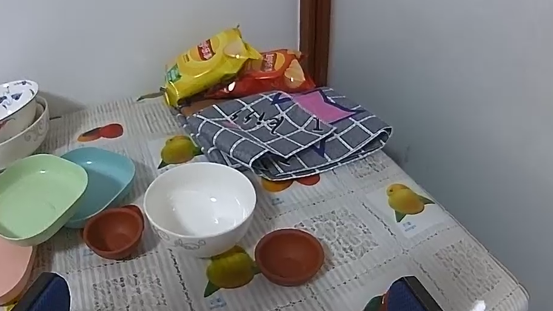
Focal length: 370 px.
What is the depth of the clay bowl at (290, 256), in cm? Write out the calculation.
Actual span ≈ 7.1 cm
Opposite edges: (255, 257), (324, 257)
Span in pixels = 324 - 255 = 69 px
Distance from the camera = focal length × actual span / span in pixels = 370 × 7.1 / 69 = 38.1 cm
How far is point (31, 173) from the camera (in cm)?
46.9
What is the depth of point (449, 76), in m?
0.516
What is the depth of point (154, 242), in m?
0.434
